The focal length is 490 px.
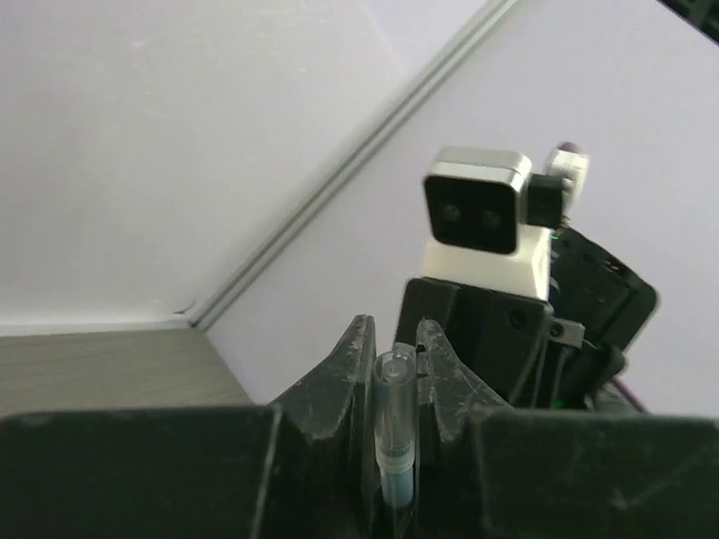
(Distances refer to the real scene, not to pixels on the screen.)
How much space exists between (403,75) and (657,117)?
39.8 cm

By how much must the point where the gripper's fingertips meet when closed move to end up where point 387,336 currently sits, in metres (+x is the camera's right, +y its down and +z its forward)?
(0.037, 0.094, 0.668)

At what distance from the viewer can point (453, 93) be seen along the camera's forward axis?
0.812 metres

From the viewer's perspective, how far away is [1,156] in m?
0.468

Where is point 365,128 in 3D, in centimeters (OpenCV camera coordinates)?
(1.2, -23.9, 82.8)

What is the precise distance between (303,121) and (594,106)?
44.8 cm

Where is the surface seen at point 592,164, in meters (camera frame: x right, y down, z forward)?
(0.360, -0.162, 0.720)

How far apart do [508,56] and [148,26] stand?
1.830ft

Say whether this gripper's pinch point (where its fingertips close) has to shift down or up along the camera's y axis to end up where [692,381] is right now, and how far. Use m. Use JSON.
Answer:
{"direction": "down", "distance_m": 0.140}

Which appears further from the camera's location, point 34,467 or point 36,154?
point 36,154

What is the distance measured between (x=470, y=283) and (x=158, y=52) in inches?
16.87

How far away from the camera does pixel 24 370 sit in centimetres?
58.6

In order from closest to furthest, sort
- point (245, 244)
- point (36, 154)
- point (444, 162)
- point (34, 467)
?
1. point (34, 467)
2. point (444, 162)
3. point (36, 154)
4. point (245, 244)

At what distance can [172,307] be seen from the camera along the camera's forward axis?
2.799 ft

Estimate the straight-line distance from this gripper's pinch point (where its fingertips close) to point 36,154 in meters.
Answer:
0.481

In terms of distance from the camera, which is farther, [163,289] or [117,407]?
[163,289]

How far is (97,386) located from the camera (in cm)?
64.1

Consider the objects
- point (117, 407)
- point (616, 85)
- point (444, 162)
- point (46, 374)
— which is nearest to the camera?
point (444, 162)

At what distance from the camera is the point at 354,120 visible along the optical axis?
800 millimetres

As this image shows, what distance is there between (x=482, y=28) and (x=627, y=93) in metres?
0.256

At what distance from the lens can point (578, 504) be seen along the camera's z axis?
29 millimetres

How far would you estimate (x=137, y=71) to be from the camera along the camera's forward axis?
0.490 metres

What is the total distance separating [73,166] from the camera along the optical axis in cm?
52.3

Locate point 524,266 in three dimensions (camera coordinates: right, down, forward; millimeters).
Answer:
(72, -1, 207)

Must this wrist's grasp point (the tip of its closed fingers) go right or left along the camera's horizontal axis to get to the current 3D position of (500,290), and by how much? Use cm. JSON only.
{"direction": "right", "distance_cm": 5.2}

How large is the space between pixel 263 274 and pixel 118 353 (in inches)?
11.02

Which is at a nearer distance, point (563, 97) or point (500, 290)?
point (500, 290)
